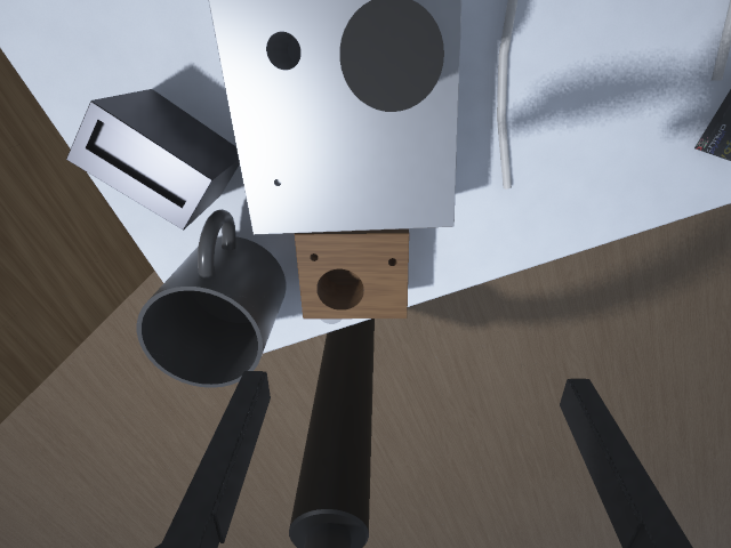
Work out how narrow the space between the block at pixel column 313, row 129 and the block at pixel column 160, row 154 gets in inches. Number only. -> 0.5
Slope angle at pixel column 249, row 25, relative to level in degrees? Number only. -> 0
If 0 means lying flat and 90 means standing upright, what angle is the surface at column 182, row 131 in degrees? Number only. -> 90
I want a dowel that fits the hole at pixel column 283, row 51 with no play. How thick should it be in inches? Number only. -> 0.7
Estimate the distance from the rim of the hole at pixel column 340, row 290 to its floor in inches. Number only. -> 1.5
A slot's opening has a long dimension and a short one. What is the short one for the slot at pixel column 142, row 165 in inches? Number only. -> 0.8
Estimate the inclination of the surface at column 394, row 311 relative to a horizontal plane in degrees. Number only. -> 0
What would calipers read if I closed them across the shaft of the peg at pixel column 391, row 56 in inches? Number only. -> 1.7
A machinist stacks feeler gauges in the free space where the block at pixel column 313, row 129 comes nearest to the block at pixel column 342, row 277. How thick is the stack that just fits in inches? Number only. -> 0.3
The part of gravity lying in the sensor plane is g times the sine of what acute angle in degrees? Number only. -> 28
